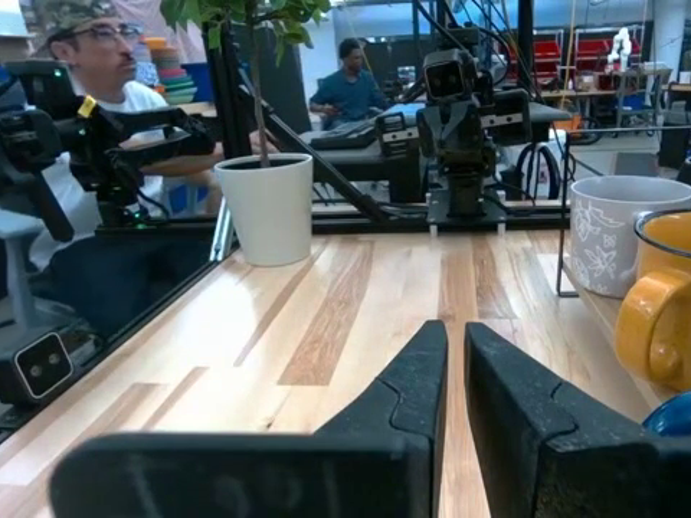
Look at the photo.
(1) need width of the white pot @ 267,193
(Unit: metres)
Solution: 0.111 m
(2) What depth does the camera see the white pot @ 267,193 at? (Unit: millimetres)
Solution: 638 mm
